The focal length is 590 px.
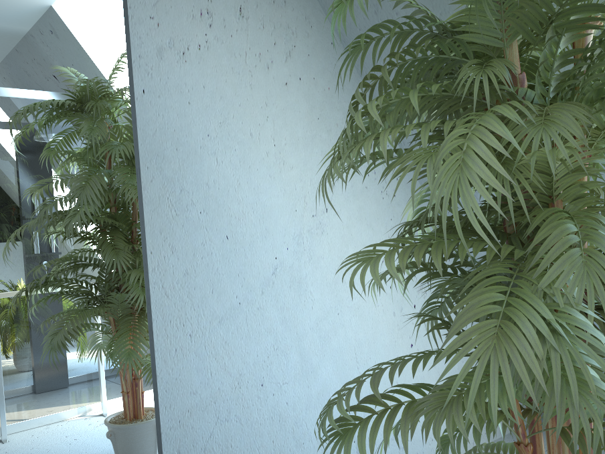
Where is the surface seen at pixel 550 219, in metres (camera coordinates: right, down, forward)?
(0.41, -0.01, 0.98)

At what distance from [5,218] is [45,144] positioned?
9.1 inches

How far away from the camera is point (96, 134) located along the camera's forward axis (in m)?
1.72

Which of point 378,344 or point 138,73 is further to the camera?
point 378,344

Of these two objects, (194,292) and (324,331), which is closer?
(194,292)

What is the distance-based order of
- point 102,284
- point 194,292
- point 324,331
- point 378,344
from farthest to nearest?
1. point 378,344
2. point 324,331
3. point 194,292
4. point 102,284

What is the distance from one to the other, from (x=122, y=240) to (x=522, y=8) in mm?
1218

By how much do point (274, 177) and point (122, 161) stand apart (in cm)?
56

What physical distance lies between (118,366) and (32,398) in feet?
0.80

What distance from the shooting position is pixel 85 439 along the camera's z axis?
64.9 inches

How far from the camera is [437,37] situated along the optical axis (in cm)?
141

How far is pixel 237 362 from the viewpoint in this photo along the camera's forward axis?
196 cm

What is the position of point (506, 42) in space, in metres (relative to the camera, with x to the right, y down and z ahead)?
(0.41, -0.37, 1.19)

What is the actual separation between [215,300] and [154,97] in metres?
0.67

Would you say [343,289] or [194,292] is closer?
[194,292]

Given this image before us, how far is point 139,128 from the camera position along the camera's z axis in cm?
179

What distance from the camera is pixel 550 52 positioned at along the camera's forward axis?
1115 millimetres

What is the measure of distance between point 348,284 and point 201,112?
34.2 inches

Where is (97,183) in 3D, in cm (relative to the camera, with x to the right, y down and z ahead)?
(-59, -12, 171)

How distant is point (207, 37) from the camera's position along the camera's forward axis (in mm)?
1963

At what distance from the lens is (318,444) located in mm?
2168

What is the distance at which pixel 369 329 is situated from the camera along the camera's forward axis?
2369 mm

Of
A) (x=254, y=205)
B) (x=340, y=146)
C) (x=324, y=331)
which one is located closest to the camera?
(x=340, y=146)
